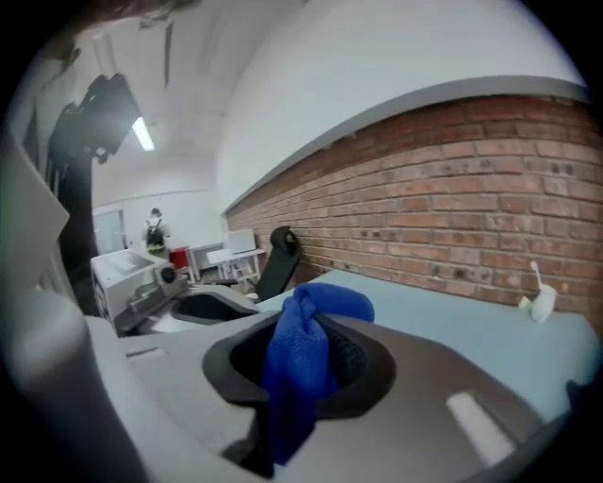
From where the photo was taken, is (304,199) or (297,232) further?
(297,232)

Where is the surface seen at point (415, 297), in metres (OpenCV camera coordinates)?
(0.414, 0.205, 0.422)

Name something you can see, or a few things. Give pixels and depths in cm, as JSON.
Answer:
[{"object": "bunched bright blue cloth", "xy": [320, 307], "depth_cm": 10.1}]

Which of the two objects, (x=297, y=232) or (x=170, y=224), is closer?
(x=297, y=232)

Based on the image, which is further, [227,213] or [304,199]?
[227,213]

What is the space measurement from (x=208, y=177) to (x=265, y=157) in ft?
10.128

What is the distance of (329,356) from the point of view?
0.245ft

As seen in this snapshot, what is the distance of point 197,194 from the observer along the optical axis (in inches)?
115.58

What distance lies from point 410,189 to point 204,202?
3868 millimetres

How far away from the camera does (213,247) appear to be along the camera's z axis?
3.060 m

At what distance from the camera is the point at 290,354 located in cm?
7.0

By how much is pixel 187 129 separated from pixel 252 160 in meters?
2.564

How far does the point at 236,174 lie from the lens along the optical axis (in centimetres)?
152.1

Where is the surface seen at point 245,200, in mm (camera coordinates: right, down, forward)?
(-778, -561, 1847)

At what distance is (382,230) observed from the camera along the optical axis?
56.8 cm

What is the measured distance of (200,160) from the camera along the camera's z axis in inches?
112.96

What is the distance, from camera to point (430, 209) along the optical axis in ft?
1.330

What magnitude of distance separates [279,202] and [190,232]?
298.4cm
